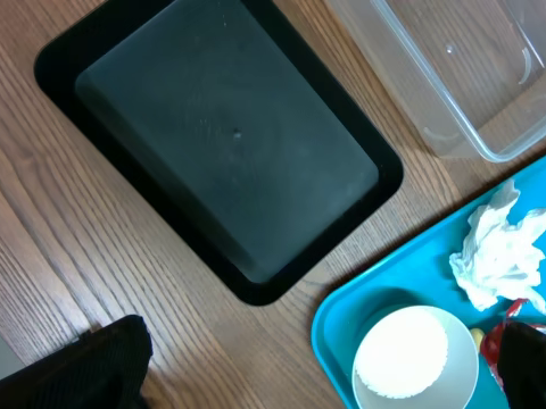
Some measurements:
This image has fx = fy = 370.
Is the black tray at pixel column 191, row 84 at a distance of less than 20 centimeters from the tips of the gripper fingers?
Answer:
no
